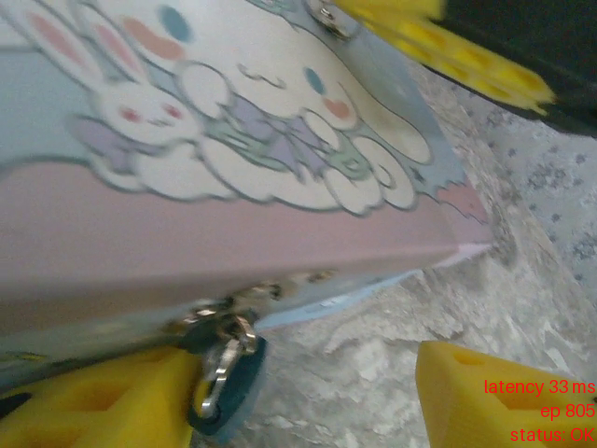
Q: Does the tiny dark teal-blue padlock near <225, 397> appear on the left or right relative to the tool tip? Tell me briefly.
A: Confirmed: left.
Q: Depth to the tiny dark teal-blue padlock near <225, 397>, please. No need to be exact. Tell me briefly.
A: 75 millimetres, roughly.
